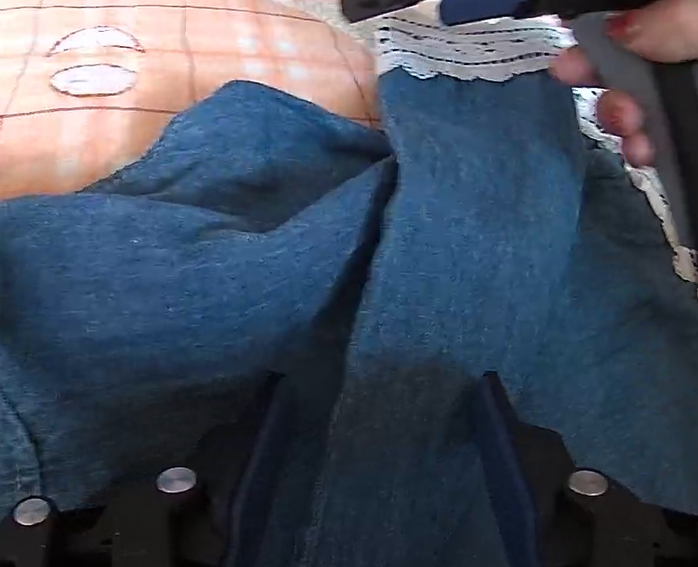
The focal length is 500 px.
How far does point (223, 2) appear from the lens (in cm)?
22.5

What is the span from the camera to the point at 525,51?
0.228 meters

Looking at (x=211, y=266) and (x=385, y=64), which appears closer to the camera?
(x=211, y=266)

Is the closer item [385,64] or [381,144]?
[381,144]

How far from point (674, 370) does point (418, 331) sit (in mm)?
127

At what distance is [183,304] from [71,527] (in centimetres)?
5.7

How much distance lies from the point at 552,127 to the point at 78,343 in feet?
0.627

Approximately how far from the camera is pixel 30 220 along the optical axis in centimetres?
9.6

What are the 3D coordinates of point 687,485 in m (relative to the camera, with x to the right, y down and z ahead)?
(0.125, 0.077, 0.144)

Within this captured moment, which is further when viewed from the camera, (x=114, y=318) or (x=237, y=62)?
(x=237, y=62)

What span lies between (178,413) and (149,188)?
68 millimetres

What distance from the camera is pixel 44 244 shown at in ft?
0.317

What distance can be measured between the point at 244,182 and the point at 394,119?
0.064 meters

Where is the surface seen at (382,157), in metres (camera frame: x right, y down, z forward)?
(0.012, -0.045, 0.174)

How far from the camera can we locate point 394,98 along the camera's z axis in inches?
7.78

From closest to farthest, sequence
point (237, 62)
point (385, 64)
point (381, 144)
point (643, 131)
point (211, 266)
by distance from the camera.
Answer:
1. point (211, 266)
2. point (643, 131)
3. point (381, 144)
4. point (237, 62)
5. point (385, 64)

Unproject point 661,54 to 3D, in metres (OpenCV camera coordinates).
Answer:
(0.091, -0.067, 0.114)

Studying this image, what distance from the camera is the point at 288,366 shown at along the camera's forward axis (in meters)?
0.123

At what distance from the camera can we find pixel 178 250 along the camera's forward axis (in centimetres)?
11.3

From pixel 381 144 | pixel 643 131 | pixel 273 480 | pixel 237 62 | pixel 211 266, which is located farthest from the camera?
pixel 237 62

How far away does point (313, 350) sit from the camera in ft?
0.418

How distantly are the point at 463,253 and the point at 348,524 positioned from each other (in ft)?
0.265

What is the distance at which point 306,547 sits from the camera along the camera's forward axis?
3.92 inches
